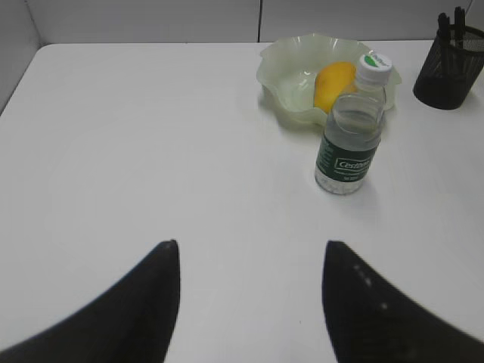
Input: hand lined up w/ the bottle near [349, 136] to within 49 mm? (yes/no)
Output: No
Input: What is the remaining forward travel for the fingers to reach the bottle near [349, 136]? Reply in plain English.
Output: Close to 275 mm.
